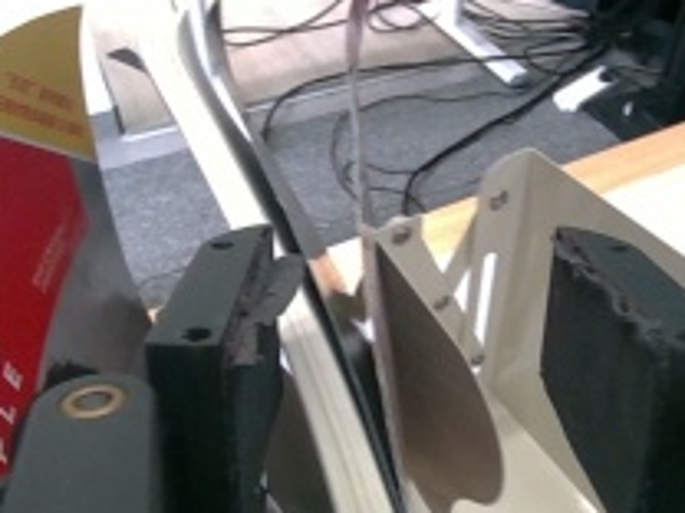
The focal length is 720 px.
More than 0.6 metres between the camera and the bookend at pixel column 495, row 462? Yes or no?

no

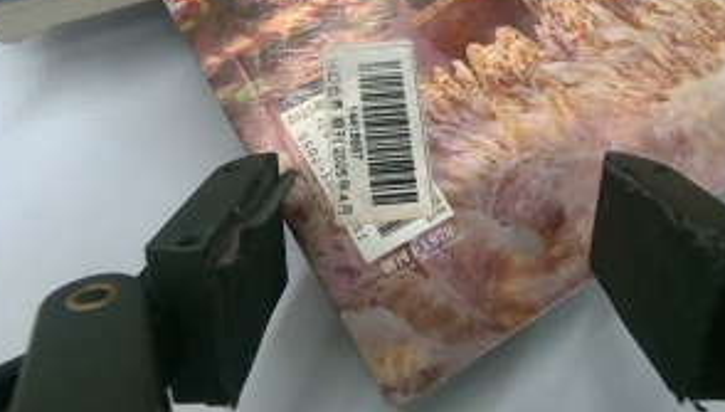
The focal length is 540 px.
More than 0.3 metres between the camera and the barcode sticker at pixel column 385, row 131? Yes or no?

no

